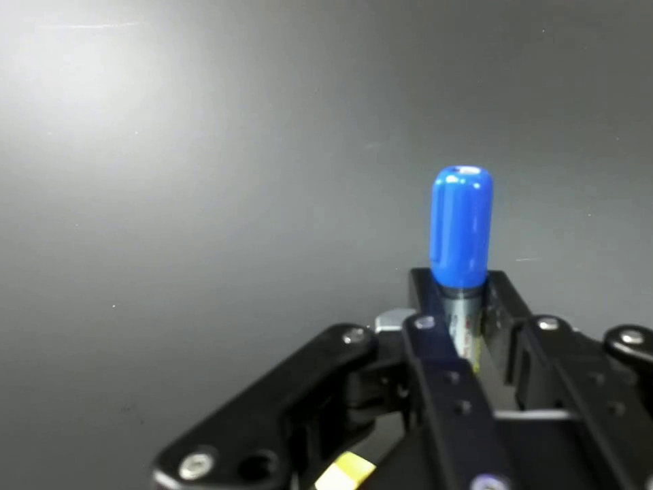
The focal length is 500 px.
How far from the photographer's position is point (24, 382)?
1.184 feet

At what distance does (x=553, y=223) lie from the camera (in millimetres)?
321

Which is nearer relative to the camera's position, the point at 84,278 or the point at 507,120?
the point at 507,120

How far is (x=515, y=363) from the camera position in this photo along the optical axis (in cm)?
13.3

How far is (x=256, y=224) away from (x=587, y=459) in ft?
0.958

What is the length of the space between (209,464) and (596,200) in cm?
31.5

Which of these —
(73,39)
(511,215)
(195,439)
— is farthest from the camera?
(73,39)

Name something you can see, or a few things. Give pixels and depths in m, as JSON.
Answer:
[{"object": "roughly level marker", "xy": [460, 267], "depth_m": 0.157}]

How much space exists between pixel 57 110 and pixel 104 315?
0.161 metres

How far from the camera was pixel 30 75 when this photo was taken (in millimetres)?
405

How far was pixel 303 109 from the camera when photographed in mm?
363

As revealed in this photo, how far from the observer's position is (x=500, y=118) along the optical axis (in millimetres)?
338

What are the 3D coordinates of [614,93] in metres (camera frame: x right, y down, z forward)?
(0.198, -0.104, 0.328)

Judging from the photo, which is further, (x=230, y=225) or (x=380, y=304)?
(x=230, y=225)

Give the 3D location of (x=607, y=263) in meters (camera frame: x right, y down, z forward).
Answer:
(0.184, 0.012, 0.312)

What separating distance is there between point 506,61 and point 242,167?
20.2cm

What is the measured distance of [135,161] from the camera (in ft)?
1.237

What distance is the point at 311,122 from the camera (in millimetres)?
360
